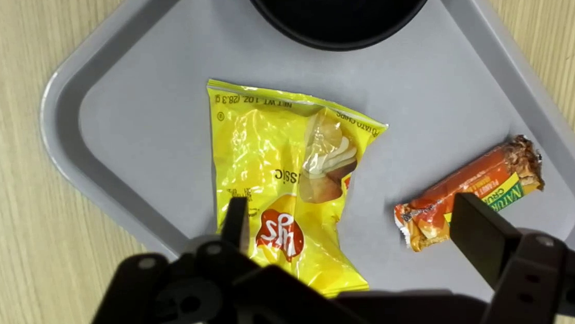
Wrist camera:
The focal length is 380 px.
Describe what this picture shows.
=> A black gripper is over a grey tray on a light wooden surface, with a yellow bag of Lay's potato chips, a wrapped snack bar and part of a black bowl on the tray.
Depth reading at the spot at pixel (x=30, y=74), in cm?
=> 26
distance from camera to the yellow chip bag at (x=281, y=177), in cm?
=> 26
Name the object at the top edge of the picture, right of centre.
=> a black bowl
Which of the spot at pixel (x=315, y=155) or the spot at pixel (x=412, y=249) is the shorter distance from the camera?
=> spot at pixel (x=315, y=155)
